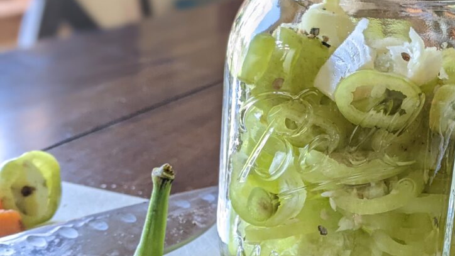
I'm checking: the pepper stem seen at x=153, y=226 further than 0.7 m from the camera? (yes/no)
No.
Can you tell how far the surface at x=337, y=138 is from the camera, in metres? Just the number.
0.290
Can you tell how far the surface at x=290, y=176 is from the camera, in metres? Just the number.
0.292
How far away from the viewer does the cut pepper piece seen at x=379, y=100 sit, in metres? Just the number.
0.286
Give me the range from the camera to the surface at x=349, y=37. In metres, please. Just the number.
0.290
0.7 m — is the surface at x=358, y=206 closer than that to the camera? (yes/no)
Yes.
